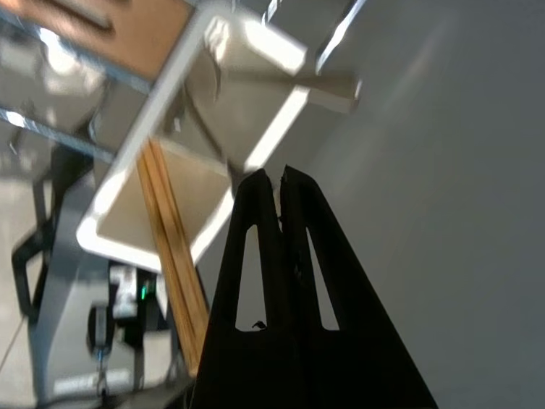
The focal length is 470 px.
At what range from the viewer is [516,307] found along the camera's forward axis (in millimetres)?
516

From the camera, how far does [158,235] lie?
0.295 metres

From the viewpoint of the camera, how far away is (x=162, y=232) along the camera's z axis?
296 mm

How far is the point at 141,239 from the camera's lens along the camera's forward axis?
0.293 m

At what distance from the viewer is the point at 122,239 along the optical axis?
11.14 inches

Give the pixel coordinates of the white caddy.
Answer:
(184, 189)
